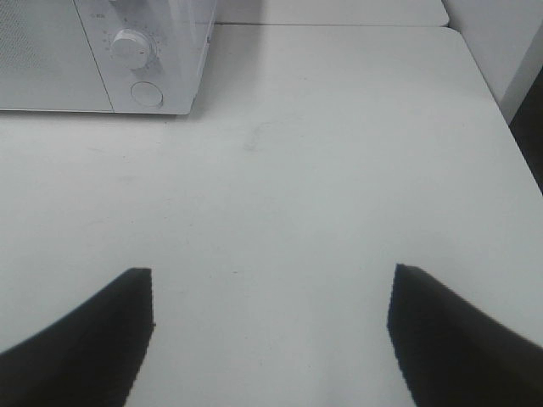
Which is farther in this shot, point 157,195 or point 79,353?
point 157,195

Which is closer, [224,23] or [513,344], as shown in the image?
[513,344]

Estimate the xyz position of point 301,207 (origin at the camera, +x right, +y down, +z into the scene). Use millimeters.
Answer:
(32, 21, 447)

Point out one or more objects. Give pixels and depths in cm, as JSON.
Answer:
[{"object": "microwave", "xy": [103, 51], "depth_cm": 45.5}]

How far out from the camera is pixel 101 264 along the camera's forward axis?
403mm

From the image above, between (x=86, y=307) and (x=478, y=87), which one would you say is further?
(x=478, y=87)

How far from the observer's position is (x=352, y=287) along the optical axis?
0.388 m

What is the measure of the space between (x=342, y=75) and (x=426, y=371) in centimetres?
54.4

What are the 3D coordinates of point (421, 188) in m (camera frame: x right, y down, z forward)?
(0.164, 0.002, 0.465)

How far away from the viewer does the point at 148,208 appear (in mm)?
447

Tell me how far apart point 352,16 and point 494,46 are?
0.227 meters

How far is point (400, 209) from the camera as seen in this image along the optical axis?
446mm

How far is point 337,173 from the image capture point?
47.9 centimetres

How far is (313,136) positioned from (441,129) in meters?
0.160

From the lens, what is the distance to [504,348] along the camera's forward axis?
77 mm

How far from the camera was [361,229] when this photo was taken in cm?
42.9

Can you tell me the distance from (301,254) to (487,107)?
33.5 cm

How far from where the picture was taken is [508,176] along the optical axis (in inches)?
18.79
